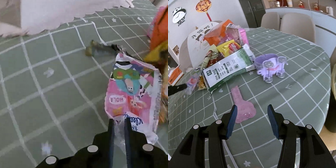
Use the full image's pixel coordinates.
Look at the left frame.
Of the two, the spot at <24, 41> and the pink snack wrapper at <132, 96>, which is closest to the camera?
The pink snack wrapper at <132, 96> is in front.

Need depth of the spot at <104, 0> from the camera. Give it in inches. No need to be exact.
13 inches, roughly.

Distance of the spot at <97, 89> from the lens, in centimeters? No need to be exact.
Around 19 centimeters.

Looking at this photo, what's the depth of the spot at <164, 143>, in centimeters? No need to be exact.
Estimated at 15 centimeters.

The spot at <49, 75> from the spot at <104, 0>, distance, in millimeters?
Around 292 millimeters, point to point.

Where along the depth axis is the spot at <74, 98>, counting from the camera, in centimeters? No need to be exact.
18 centimeters.

